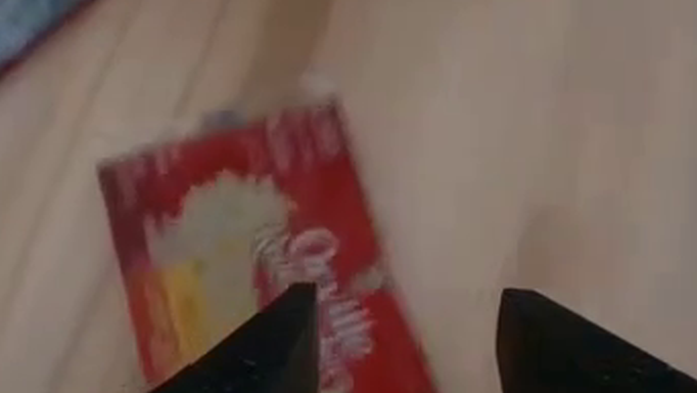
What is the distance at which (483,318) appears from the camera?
26.7 centimetres

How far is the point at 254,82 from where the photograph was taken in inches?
11.84

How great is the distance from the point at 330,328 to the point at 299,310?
0.165 metres

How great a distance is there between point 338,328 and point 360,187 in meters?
0.059

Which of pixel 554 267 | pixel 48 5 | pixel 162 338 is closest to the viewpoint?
pixel 162 338

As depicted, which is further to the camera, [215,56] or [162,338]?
[215,56]

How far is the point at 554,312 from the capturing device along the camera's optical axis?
94 mm

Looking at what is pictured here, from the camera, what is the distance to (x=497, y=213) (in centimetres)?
28.2

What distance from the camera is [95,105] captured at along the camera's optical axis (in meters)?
0.295

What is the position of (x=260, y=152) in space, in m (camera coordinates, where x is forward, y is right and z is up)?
(0.277, -0.037, 0.018)

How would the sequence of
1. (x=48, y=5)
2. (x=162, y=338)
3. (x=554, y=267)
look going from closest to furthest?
(x=162, y=338), (x=554, y=267), (x=48, y=5)

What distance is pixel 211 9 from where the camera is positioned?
313mm

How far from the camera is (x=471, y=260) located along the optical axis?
0.275m

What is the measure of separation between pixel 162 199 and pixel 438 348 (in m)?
0.126

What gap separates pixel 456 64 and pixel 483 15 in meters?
0.030

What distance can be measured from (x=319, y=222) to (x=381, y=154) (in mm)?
44

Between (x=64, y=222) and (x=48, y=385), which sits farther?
(x=64, y=222)

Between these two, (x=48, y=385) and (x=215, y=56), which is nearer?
(x=48, y=385)

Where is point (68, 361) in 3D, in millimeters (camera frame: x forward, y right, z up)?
(258, -109, -64)

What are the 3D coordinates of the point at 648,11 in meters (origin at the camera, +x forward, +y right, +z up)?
(0.318, 0.145, 0.089)

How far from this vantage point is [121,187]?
0.270 metres

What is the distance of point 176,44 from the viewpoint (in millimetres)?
306

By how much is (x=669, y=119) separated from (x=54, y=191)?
27.3cm
